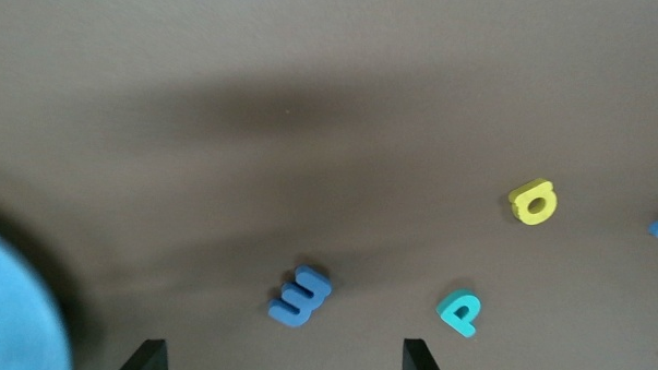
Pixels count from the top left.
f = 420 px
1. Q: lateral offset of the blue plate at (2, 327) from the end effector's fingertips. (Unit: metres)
left by 0.158
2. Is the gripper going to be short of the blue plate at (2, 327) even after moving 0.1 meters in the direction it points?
no
